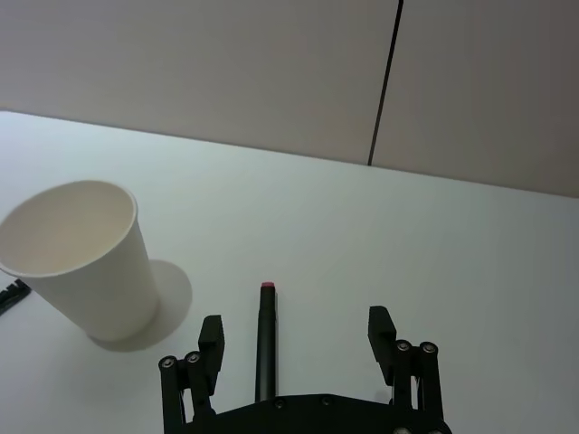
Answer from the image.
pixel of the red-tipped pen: 264,344
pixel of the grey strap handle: No grey strap handle visible
